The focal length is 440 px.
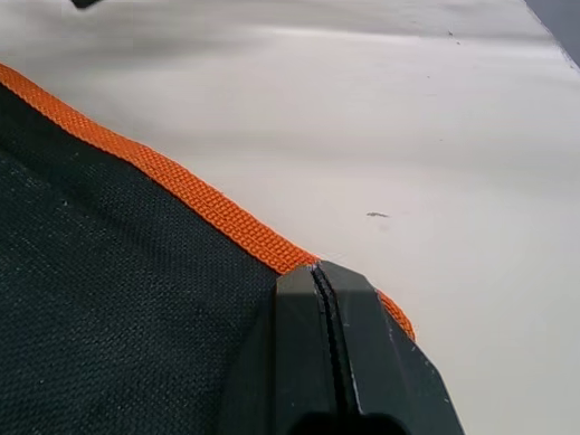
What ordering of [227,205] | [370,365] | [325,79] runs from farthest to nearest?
[325,79], [227,205], [370,365]

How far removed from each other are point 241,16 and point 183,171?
0.138 m

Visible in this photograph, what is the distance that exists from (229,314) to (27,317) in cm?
4.1

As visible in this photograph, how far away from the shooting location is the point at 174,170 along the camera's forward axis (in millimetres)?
120

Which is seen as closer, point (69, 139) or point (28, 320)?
point (28, 320)

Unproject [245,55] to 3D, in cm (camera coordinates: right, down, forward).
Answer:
(-2.0, -7.4, 20.2)

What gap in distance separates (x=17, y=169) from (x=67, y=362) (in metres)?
0.063

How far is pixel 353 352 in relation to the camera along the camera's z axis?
0.063 metres

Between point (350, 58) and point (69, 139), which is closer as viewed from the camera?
point (69, 139)

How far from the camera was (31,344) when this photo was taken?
0.083 metres

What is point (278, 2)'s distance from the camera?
24.0cm

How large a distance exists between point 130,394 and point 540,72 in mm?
218

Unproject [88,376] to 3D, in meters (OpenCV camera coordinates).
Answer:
(-0.038, 0.030, 0.079)

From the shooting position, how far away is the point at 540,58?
0.707 ft

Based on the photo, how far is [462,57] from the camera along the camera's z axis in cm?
21.3

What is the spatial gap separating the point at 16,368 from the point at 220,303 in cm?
4.1

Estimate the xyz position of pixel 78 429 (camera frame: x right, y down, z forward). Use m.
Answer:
(-0.037, 0.037, 0.074)

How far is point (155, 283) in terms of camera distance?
96 millimetres

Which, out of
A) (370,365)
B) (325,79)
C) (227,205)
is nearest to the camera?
(370,365)

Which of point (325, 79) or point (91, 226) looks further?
point (325, 79)

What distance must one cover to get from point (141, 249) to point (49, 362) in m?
0.031

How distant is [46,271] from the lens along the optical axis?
0.312 feet

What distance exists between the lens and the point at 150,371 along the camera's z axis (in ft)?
0.266
